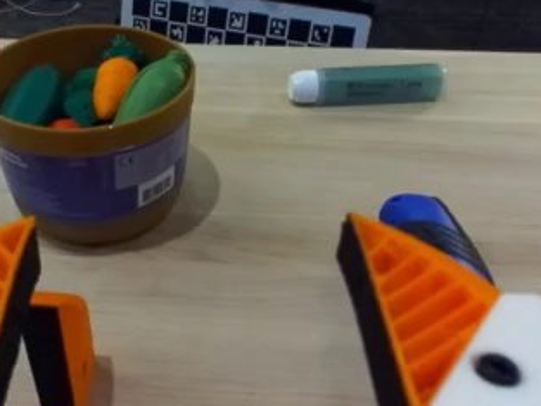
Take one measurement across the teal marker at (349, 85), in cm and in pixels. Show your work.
True size ≈ 13.3 cm
Edges: (289, 88), (441, 82)
Size in pixels = √((441 − 289)² + (88 − 82)²) = 152 px
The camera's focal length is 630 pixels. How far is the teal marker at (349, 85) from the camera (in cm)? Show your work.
Depth = focal length × true size / size in pixels = 630 × 13.3 / 152 = 55.1 cm
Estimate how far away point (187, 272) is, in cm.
40.0
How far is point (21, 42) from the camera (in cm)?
43.2
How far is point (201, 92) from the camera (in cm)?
58.0
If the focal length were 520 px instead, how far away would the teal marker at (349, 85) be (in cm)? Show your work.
Depth = focal length × true size / size in pixels = 520 × 13.3 / 152 = 45.5 cm
